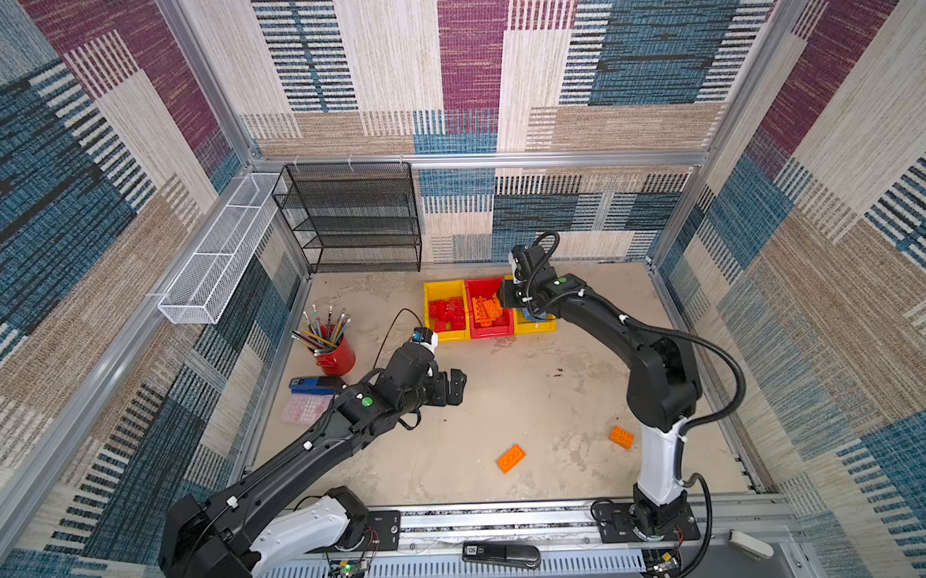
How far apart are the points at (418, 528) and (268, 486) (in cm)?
43.0
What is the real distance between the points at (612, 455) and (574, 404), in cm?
14.3
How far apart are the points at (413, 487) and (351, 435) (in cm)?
38.3
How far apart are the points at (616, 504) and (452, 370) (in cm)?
45.9
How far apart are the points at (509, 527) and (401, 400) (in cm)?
40.6
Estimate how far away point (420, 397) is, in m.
0.640
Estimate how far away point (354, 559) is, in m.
0.724
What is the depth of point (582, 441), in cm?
86.5
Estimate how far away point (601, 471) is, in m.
0.823
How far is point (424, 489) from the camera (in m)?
0.801
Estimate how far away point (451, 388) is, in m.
0.694
